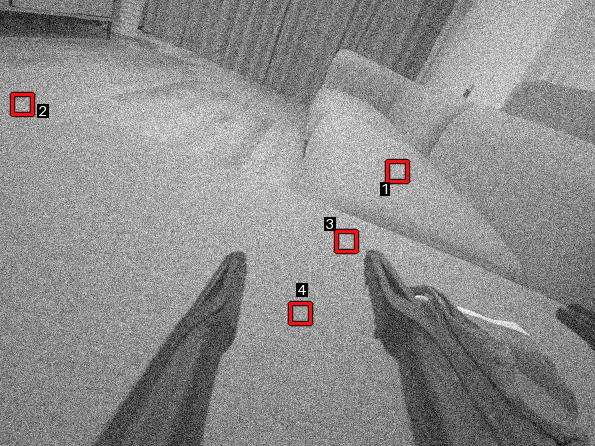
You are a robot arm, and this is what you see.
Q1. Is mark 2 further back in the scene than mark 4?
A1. yes

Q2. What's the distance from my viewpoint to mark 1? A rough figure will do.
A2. 88 centimeters

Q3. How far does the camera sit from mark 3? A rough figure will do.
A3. 38 centimeters

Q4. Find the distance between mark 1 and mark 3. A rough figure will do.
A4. 57 centimeters

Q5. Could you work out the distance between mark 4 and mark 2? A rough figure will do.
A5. 144 centimeters

